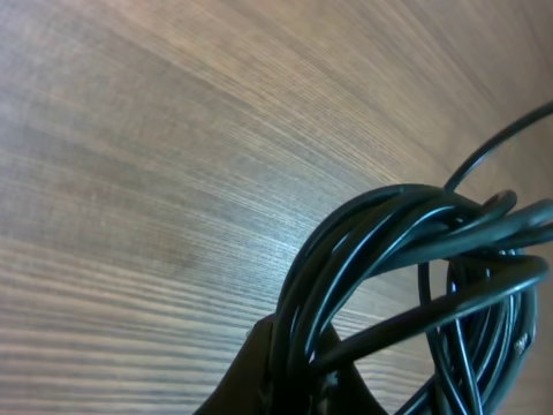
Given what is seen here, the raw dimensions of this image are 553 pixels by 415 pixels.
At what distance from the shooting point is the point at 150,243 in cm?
23.2

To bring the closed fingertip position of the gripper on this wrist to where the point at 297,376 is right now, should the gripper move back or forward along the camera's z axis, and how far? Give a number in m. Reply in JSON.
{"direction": "back", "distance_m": 0.021}

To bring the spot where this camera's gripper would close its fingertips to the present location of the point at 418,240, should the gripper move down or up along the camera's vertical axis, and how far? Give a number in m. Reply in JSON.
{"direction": "up", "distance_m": 0.026}

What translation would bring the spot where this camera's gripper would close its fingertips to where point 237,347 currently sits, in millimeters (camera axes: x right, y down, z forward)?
(-32, 69, 180)

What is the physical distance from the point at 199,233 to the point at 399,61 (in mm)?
231

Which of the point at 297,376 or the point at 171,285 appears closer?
the point at 297,376

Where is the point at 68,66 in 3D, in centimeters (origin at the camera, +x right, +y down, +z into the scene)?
(-10.8, -7.3, 19.8)

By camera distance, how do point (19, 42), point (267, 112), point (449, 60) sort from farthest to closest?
point (449, 60) > point (267, 112) > point (19, 42)

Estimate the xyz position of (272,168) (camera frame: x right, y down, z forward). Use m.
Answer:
(-0.003, -0.028, 0.272)

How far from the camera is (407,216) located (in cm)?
9.3

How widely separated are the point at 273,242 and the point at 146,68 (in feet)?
0.468

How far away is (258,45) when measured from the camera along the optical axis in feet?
0.834

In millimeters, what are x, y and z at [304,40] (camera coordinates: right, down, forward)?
(21, -122, 273)

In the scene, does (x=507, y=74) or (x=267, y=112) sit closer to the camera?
(x=267, y=112)

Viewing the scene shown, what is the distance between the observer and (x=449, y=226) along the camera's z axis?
0.326ft

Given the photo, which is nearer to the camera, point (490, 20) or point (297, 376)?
point (297, 376)

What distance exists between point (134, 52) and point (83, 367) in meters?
0.183

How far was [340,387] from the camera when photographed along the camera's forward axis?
0.201ft

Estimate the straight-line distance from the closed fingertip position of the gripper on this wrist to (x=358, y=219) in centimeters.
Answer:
3.5

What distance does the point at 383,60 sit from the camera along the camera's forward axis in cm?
31.7

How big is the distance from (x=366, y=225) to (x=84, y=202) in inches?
6.91

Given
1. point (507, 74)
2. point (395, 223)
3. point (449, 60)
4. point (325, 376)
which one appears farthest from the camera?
point (507, 74)

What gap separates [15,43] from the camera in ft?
0.610

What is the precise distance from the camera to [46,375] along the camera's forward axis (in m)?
0.211

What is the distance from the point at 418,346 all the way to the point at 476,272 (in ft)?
1.117

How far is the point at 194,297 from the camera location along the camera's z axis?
0.252 meters

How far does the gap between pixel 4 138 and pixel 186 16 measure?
0.119 metres
